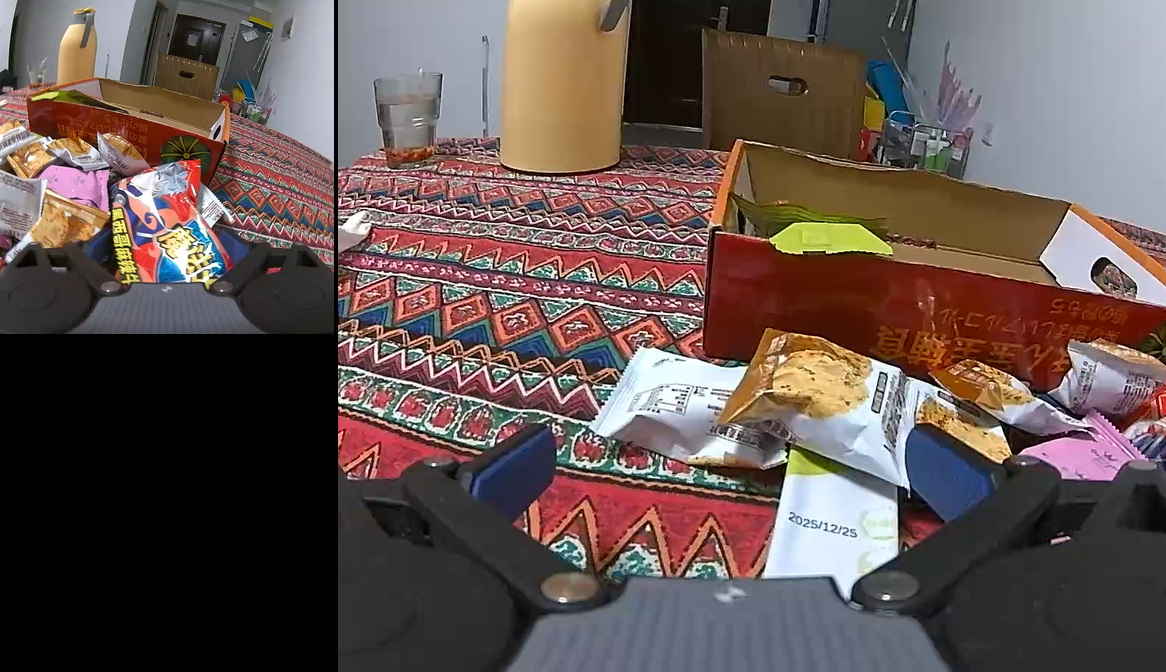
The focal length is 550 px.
1. In the actual world, the yellow thermos jug near (x=565, y=38) is how far from pixel (x=1100, y=446)?
555 mm
2. checking depth order, the red cardboard box near (x=925, y=302) or the yellow thermos jug near (x=565, y=38) nearer the camera?
the red cardboard box
3. Distance from camera to pixel (x=467, y=183): does it exceed 200 mm? Write 1 for yes and 0 for no.
1
4. Estimate depth: the white-and-green packet near (x=833, y=519).
174 mm
5. Out of pixel (x=1100, y=446) and pixel (x=1047, y=73), which is closer in?
pixel (x=1100, y=446)
6. How long would a straight line from the red cardboard box near (x=925, y=302) to the white-and-green packet near (x=833, y=519) be?
131 mm
7. Looking at this photo, what's the depth of pixel (x=1015, y=200)?
456 mm
